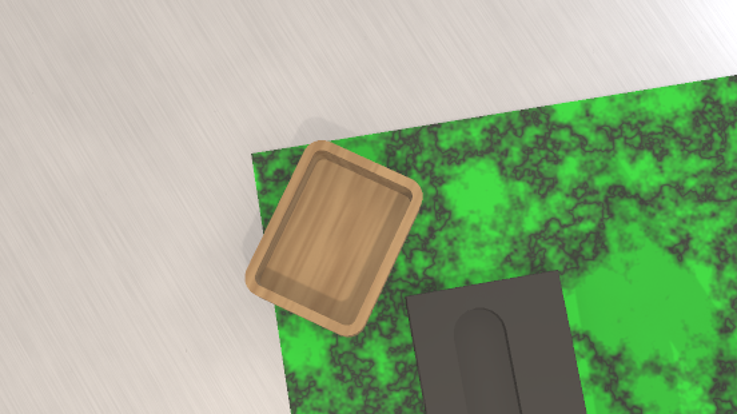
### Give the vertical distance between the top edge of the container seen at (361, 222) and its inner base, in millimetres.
19 millimetres.

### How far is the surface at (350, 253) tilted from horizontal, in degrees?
0°.

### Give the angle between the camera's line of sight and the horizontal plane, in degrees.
78°.

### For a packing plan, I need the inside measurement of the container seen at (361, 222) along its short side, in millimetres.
58 millimetres.

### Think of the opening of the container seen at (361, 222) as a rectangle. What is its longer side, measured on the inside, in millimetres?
80 millimetres.

